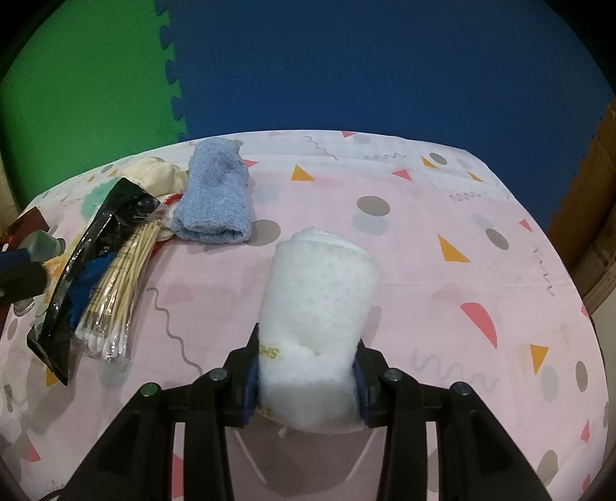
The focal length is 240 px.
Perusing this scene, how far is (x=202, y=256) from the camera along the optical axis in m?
0.167

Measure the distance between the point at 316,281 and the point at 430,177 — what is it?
0.255 meters

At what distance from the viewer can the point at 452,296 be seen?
0.141 m

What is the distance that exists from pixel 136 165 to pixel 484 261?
32.8cm

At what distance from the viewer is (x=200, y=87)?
0.922ft

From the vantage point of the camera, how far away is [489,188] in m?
0.259

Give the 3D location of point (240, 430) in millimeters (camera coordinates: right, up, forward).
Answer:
(-31, -80, 92)

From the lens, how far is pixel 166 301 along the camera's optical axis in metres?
0.140

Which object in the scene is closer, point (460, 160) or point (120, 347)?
point (120, 347)

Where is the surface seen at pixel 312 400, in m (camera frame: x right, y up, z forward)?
(0.003, -0.048, 0.074)

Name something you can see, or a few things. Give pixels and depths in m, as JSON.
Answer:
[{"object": "rolled white towel", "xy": [320, 301], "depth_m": 0.088}, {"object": "pink patterned tablecloth", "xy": [424, 231], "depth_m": 0.185}]

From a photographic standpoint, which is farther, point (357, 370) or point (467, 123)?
point (467, 123)

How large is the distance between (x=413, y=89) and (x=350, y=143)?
161mm

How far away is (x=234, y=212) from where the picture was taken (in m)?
0.165

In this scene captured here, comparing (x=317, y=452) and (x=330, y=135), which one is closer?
(x=317, y=452)

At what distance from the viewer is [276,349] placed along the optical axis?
86mm

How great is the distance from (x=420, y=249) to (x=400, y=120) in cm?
28.4

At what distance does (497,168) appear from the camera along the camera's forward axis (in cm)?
34.8
